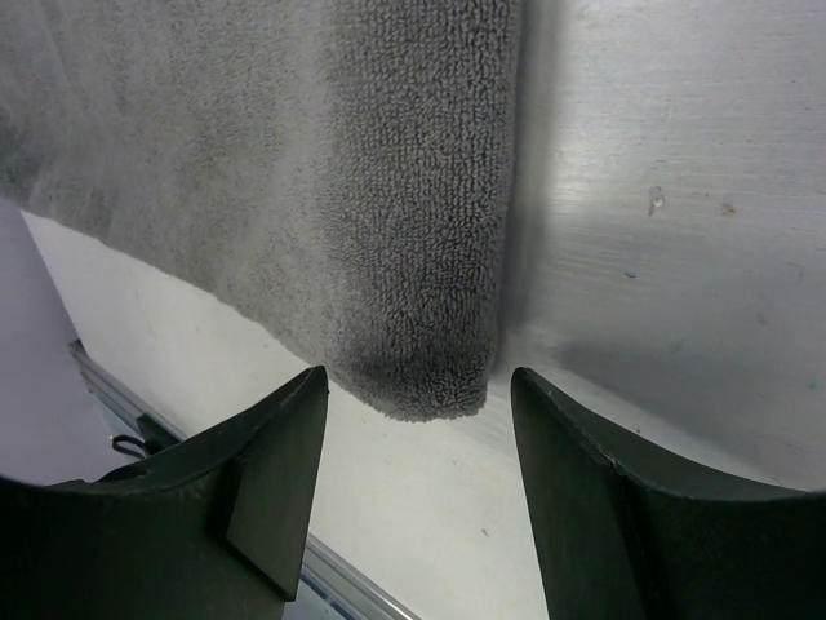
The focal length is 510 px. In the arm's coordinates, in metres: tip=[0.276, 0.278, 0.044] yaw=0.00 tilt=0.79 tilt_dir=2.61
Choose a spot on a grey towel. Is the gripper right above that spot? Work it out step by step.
Grey towel: pixel (302, 158)
Where the gripper would land: (432, 369)
Error right in the image ≈ -0.061 m
Error up in the image ≈ 0.054 m
Image right, in the arm's axes = (cos(yaw), sin(yaw)) = (cos(0.00), sin(0.00)) = (1.000, 0.000)
Image up, in the arm's axes = (-sin(yaw), cos(yaw)) = (0.000, 1.000)
Move = error right × image right + error up × image up = -0.061 × (1.000, 0.000) + 0.054 × (0.000, 1.000) = (-0.061, 0.054) m
New position = tip + move = (0.276, 0.278) + (-0.061, 0.054) = (0.215, 0.332) m
Distance to move = √((-0.061)² + 0.054²) = 0.081 m
Lined up (within 0.02 m)? 0.081 ≥ 0.02, so no
